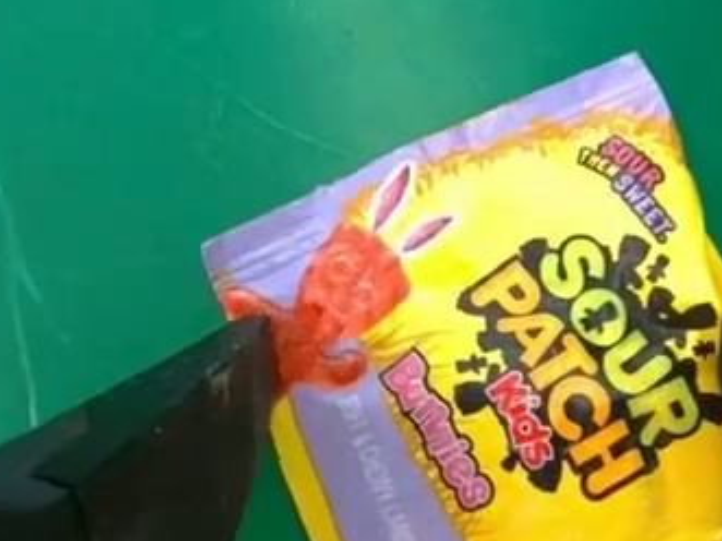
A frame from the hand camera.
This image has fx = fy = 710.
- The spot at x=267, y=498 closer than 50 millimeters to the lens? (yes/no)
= No.
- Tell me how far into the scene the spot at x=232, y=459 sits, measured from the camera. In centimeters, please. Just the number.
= 9.2
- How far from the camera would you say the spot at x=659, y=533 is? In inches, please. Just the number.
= 4.0
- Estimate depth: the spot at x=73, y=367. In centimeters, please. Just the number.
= 10.9
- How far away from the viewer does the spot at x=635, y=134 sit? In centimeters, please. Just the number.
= 11.1
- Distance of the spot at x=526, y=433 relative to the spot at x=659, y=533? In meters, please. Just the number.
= 0.024
